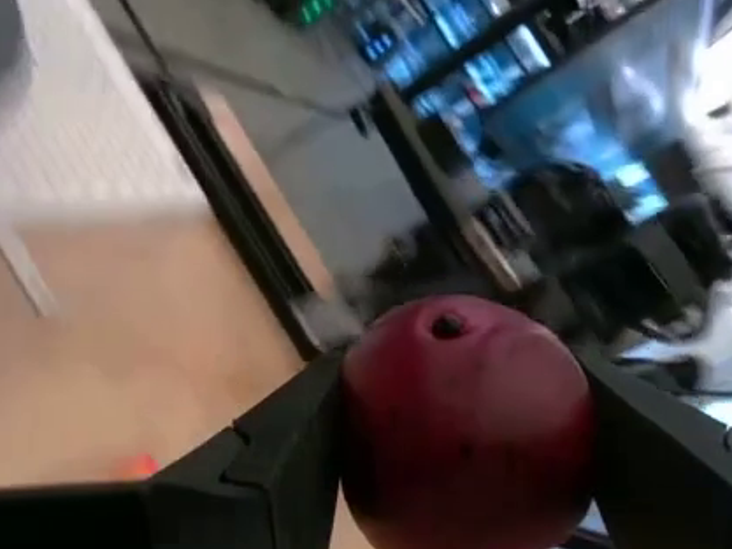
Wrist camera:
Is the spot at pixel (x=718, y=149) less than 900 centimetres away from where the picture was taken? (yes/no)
Yes.

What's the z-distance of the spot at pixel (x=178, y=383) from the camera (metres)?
0.440 metres, roughly.

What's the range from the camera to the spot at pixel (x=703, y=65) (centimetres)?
Looks like 106.6 centimetres.

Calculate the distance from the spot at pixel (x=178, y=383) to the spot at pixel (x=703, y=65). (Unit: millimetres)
My estimate is 1134 millimetres.

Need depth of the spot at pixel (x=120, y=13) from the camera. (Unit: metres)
Maybe 2.620 metres.

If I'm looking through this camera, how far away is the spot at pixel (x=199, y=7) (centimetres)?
342.3 centimetres or so.

